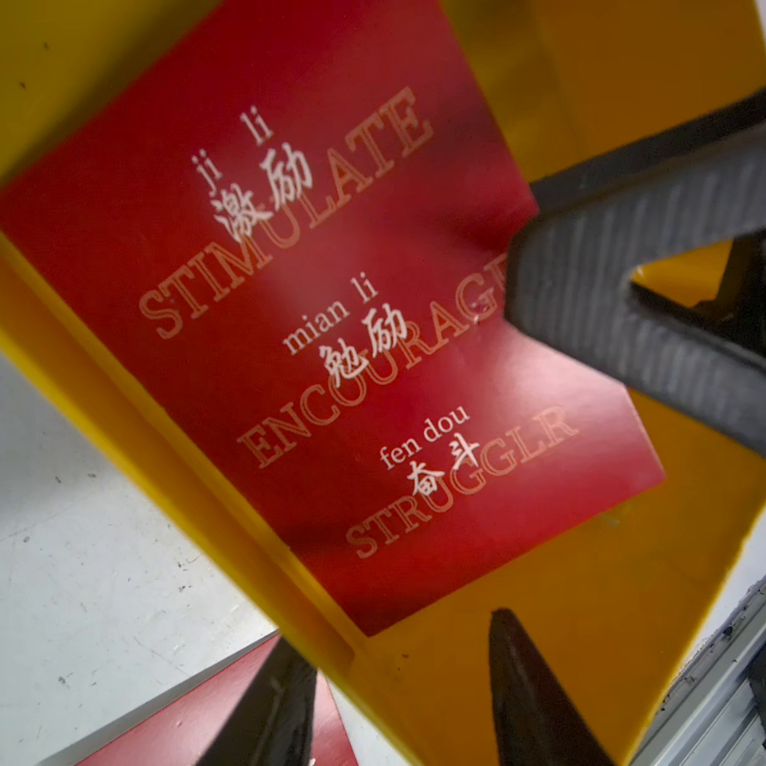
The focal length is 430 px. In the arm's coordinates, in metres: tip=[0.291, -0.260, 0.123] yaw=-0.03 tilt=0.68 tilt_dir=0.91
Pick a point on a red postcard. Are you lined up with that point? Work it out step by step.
Red postcard: at (269, 225)
Where the gripper would land if it went straight down: (348, 580)
Gap right in the image ~ -0.027 m
Gap up in the image ~ 0.083 m
Image right, in the arm's axes = (cos(yaw), sin(yaw)) = (cos(-0.03), sin(-0.03)) = (1.000, -0.030)
Image up, in the arm's axes = (-sin(yaw), cos(yaw)) = (0.030, 1.000)
Move = gap right * image right + gap up * image up = -0.027 * (1.000, -0.030) + 0.083 * (0.030, 1.000) = (-0.025, 0.084) m
New position = tip + move = (0.291, -0.260) + (-0.025, 0.084) = (0.266, -0.176) m
Length of the move = sqrt((-0.025)**2 + 0.084**2) = 0.088 m
Lined up (within 0.02 m)? 0.088 >= 0.02, so no
